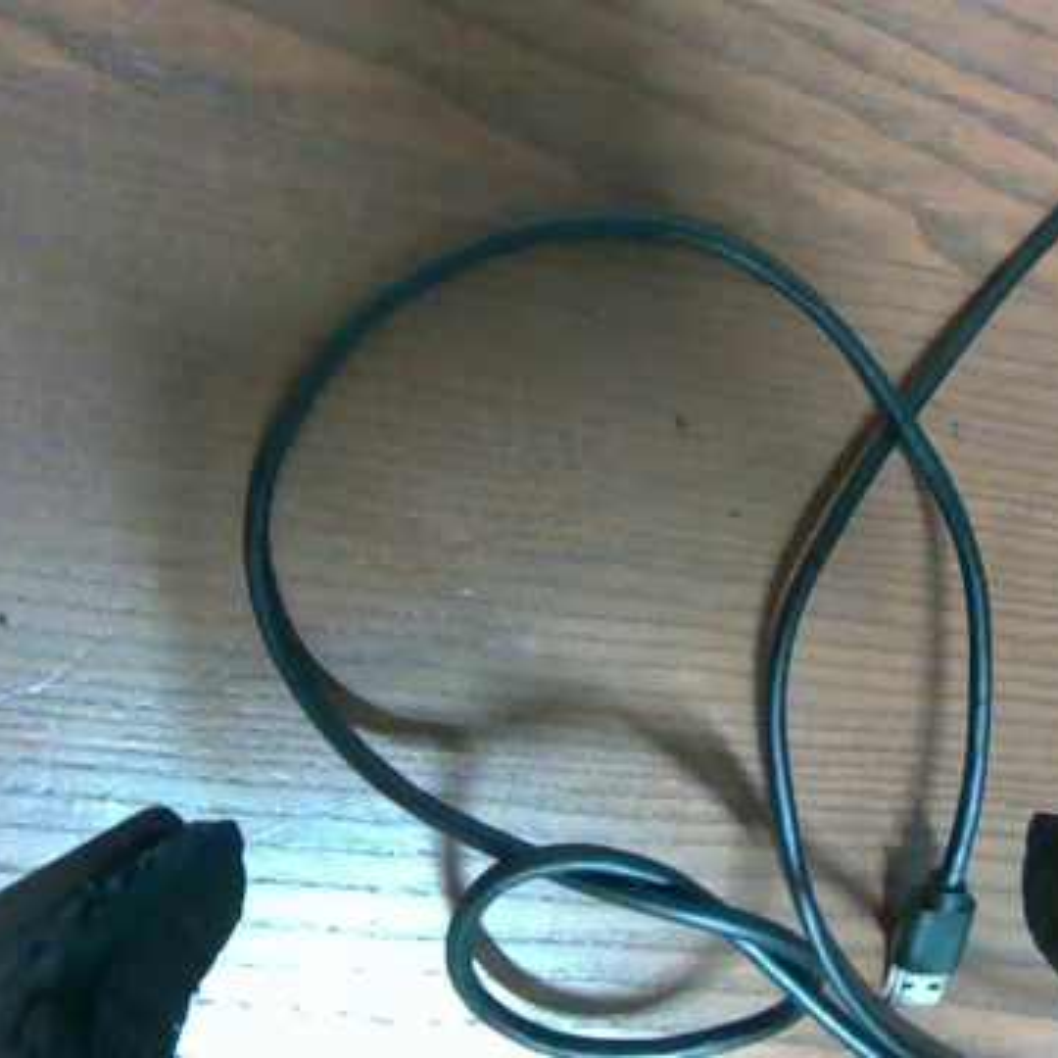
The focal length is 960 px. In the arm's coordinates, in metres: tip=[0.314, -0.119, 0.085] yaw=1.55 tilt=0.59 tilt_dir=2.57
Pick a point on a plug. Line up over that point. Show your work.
Plug: at (933, 927)
Spot straight below the gripper: (465, 719)
Offset right in the image ~ 0.102 m
Offset up in the image ~ -0.048 m
Image right, in the arm's axes = (cos(yaw), sin(yaw)) = (cos(1.55), sin(1.55)) = (0.021, 1.000)
Image up, in the arm's axes = (-sin(yaw), cos(yaw)) = (-1.000, 0.021)
Move = offset right * image right + offset up * image up = 0.102 * (0.021, 1.000) + (-0.048) * (-1.000, 0.021) = (0.050, 0.101) m
Goal = tip + move = (0.314, -0.119) + (0.050, 0.101) = (0.364, -0.018) m
Length of the move = sqrt(0.050**2 + 0.101**2) = 0.113 m
Lined up before moving (within 0.02 m)? 0.113 >= 0.02, so no
